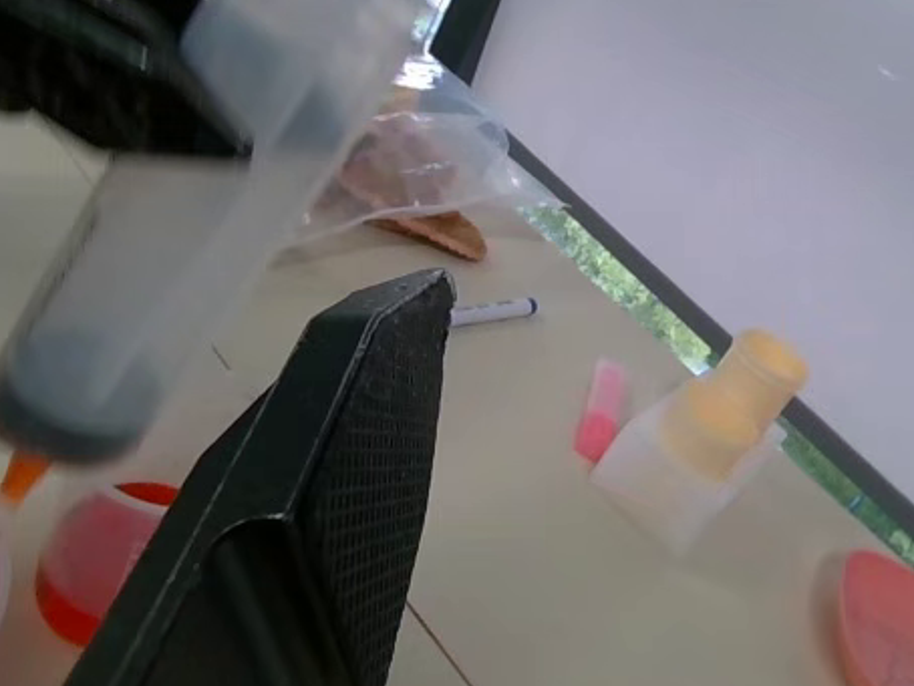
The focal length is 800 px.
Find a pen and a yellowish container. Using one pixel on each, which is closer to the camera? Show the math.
Pen: at (490, 310), depth ≈ 60.6 cm
Yellowish container: at (709, 427), depth ≈ 49.3 cm
Comparison: 49.3 < 60.6
Closer: yellowish container
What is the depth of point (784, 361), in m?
0.53
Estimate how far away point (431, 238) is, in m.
0.64
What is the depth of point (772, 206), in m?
0.77
